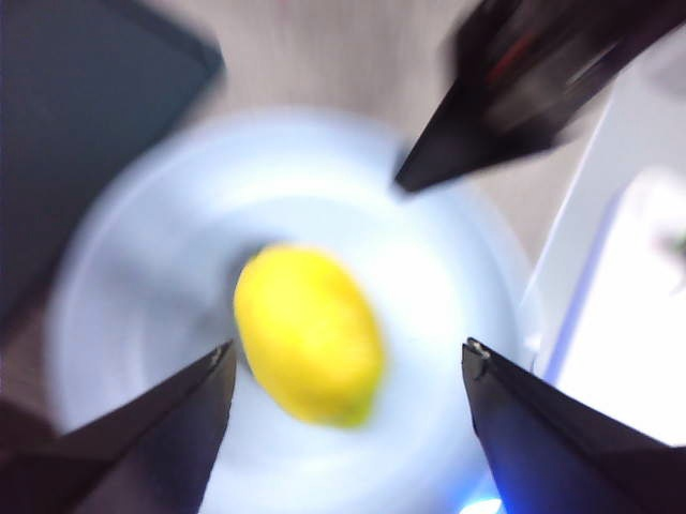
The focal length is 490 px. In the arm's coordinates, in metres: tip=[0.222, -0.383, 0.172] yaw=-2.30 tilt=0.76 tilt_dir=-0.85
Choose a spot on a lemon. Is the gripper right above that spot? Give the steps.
Lemon: at (311, 337)
Going straight down, the gripper lands at: (332, 391)
Gap right in the image: about -0.010 m
Gap up in the image: about 0.020 m
Image right, in the arm's axes = (cos(yaw), sin(yaw)) = (cos(-2.30), sin(-2.30)) = (-0.666, -0.746)
Image up, in the arm's axes = (-sin(yaw), cos(yaw)) = (0.746, -0.666)
Move = gap right * image right + gap up * image up = -0.010 * (-0.666, -0.746) + 0.020 * (0.746, -0.666) = (0.022, -0.006) m
Target = tip + move = (0.222, -0.383) + (0.022, -0.006) = (0.244, -0.389) m
Length of the move = sqrt(0.022^2 + (-0.006)^2) = 0.023 m
Lined up (within 0.02 m)? 0.023 >= 0.02, so no
